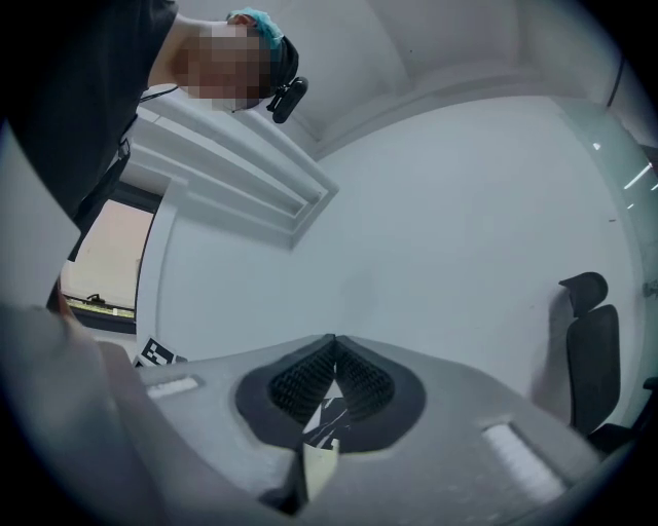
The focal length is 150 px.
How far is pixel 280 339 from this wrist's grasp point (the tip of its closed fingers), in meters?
1.33

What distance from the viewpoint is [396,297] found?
2.657 ft

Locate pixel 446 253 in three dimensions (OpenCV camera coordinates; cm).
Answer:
(59.6, -3.6, 69.9)

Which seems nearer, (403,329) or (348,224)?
(403,329)

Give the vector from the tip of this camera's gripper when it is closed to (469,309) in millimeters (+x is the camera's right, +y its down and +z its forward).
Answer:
(660, 183, 470)

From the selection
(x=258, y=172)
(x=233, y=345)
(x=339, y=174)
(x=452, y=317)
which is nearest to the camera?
(x=452, y=317)

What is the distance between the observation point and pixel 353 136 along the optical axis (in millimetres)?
1347

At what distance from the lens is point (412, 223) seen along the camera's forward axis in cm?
84.3

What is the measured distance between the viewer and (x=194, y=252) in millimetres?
817

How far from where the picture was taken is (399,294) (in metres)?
0.80

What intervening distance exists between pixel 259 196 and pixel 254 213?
0.17 meters

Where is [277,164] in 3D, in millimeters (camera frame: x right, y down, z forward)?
(-397, -692, 988)

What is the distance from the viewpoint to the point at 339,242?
3.705 ft

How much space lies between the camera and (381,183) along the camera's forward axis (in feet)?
3.37

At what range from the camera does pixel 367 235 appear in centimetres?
100.6

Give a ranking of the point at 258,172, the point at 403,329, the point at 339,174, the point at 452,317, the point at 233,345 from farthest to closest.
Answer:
1. the point at 339,174
2. the point at 258,172
3. the point at 233,345
4. the point at 403,329
5. the point at 452,317

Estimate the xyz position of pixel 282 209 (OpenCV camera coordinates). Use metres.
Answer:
(-0.487, -0.502, 1.443)

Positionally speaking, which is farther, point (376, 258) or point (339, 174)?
point (339, 174)

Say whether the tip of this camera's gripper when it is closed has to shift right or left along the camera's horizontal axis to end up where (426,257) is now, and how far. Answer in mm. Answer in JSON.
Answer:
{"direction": "right", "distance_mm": 514}

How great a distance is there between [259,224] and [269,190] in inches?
12.68

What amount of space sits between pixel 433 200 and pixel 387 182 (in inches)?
14.23

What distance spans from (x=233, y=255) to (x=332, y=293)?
776 millimetres

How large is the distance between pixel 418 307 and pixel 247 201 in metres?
1.45

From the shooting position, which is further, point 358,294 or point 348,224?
point 348,224

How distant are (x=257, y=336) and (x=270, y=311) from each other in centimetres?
22.3

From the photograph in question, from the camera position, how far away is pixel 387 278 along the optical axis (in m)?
0.87

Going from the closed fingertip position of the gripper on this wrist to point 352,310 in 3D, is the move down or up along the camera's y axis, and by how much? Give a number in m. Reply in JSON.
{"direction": "down", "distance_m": 0.267}
